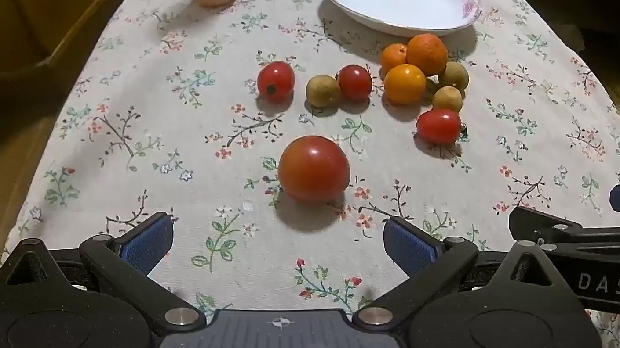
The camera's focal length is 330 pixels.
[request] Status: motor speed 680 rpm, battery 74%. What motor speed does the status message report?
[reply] The motor speed is 680 rpm.
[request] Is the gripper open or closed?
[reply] Open
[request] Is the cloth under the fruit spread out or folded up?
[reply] Spread out
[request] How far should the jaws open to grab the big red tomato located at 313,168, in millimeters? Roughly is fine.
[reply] approx. 43 millimetres
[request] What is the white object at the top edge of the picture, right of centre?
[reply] It is a white dish with a decorated rim.
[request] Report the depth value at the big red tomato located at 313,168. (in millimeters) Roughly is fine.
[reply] approx. 186 millimetres
